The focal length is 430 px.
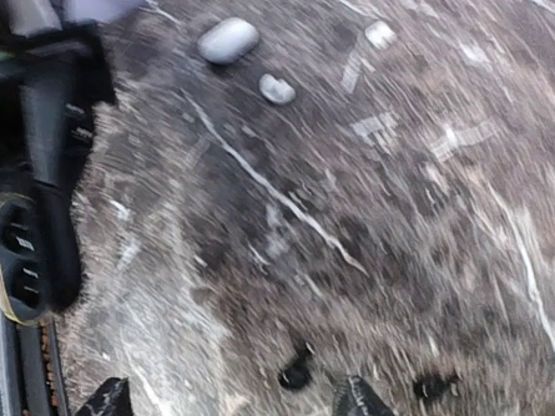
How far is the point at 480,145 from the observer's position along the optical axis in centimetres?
32.9

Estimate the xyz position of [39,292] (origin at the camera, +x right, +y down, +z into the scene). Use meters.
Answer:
(-0.088, 0.033, 0.141)

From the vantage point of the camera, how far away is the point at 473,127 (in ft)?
1.115

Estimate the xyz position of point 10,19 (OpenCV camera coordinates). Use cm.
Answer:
(-10.1, -7.2, 12.9)

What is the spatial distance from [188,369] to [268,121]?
0.750 ft

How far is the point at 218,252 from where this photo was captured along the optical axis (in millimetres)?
325

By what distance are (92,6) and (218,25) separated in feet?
0.870

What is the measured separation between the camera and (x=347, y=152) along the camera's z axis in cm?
35.3

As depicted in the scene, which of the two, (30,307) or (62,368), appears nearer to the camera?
(30,307)

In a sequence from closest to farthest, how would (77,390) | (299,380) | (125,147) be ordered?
(299,380)
(77,390)
(125,147)

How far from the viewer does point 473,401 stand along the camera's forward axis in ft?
0.757

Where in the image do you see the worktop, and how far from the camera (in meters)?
[443, 170], 0.324 meters

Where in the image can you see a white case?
(227, 37)

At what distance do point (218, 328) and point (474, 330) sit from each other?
0.174m

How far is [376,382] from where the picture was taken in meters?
0.251

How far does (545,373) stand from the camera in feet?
0.745

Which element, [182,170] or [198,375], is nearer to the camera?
[198,375]

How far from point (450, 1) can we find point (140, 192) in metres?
0.410

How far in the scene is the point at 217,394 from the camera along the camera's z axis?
0.871 feet
